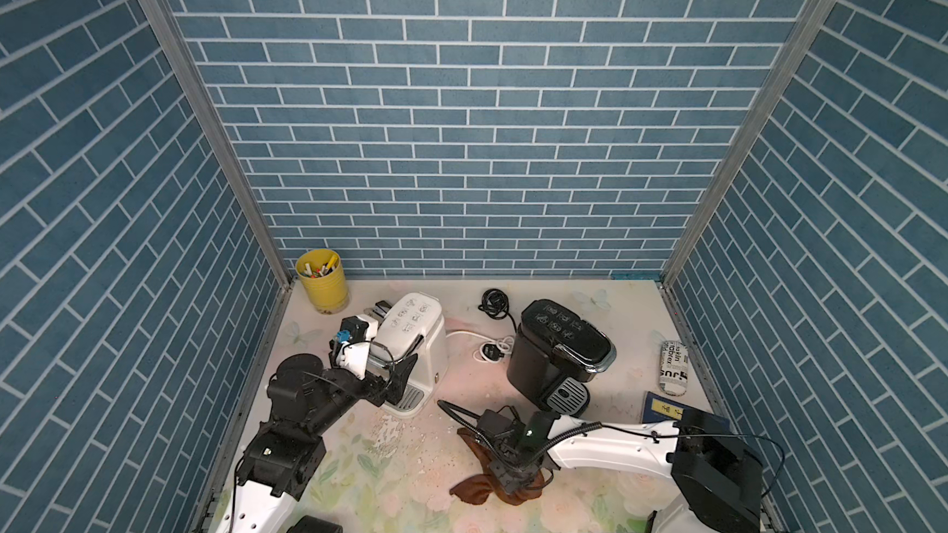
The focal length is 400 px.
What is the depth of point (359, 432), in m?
0.920
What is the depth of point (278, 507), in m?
0.468
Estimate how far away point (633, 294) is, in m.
1.210
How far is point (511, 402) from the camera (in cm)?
97.0
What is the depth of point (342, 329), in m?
0.569
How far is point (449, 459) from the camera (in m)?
0.883
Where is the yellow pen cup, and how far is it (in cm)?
(322, 274), 103.9 cm
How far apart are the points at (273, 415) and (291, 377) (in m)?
0.062
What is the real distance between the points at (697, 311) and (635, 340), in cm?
22.1
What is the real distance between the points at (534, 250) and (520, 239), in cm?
6.6
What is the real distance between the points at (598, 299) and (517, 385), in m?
0.391
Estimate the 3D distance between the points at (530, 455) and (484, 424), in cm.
9.9
